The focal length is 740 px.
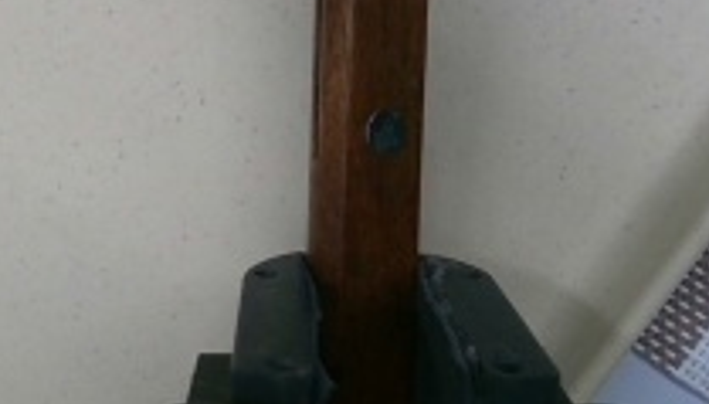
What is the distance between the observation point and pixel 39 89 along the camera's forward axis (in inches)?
4.90

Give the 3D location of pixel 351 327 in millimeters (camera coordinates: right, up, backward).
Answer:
(-1, -16, -90)

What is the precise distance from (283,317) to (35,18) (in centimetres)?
7.7

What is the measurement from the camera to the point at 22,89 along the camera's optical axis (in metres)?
0.125

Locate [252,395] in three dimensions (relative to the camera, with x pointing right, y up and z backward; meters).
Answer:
(-0.010, -0.019, -0.072)

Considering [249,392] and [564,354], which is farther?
[564,354]

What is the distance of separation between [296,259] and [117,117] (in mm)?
47

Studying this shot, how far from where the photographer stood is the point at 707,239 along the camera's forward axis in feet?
0.373

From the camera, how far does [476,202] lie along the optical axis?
4.70 inches

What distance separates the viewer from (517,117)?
0.393 feet

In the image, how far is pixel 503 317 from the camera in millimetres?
84

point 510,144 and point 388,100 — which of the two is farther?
point 510,144

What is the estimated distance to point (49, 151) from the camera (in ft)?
0.406

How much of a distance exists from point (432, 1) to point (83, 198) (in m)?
0.066

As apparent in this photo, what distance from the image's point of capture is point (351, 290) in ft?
0.295

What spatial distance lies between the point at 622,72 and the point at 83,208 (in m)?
0.090

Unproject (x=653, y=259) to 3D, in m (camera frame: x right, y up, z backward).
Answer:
(0.045, -0.009, -0.116)

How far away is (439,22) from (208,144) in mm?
42

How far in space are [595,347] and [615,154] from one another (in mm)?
30

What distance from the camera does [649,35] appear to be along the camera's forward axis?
11.9cm
